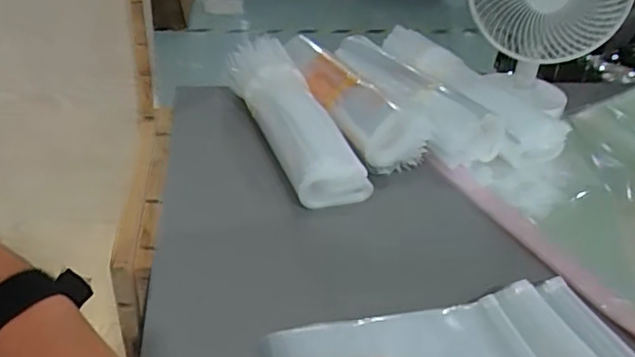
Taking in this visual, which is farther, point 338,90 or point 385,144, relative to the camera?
point 338,90

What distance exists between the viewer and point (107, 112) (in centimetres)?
70.3

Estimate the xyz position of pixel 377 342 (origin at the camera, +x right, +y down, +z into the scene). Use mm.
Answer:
(45, 123, 424)

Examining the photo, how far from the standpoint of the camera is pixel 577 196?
63.7cm

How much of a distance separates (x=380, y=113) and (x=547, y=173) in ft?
0.691

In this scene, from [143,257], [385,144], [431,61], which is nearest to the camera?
[143,257]

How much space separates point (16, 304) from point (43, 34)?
1.457ft

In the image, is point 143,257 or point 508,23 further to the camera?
point 508,23

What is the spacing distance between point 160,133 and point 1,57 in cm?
19.7

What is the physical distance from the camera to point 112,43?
2.044 ft

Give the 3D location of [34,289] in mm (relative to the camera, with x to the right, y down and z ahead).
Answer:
(-147, 58, 294)

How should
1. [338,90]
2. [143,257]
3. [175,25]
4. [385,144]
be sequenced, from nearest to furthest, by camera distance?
[143,257] → [385,144] → [338,90] → [175,25]

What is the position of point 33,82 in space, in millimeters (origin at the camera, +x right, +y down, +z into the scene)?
(-340, -115, 676)

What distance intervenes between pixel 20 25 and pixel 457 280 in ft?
1.769

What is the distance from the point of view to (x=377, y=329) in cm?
43.5

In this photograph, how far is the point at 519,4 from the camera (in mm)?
712

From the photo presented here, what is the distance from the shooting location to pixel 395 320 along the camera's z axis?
0.444 m

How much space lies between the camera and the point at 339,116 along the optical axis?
0.667m

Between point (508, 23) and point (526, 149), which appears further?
point (508, 23)

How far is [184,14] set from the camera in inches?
102.88

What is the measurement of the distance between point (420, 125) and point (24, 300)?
0.423 meters

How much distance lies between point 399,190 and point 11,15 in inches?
18.32

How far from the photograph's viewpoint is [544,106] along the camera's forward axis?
740 mm
